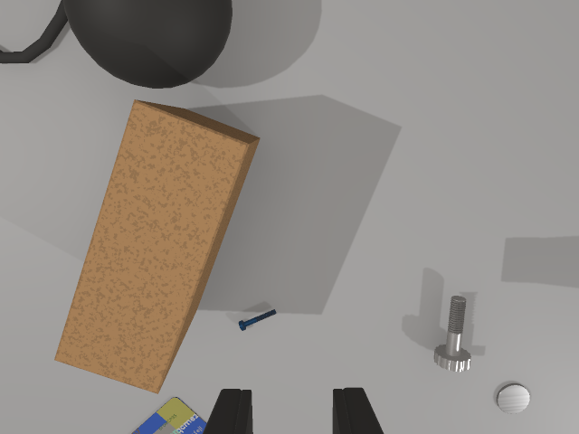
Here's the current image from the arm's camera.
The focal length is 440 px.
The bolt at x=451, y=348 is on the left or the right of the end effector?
Right
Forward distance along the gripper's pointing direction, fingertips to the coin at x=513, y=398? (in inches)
Approx. 5.4 in
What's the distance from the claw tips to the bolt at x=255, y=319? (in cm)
Approx. 13.9 cm
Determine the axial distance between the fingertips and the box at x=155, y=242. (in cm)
Approx. 5.8 cm
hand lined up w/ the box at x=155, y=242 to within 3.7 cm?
No
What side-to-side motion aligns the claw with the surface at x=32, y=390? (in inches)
Left 5.9 in
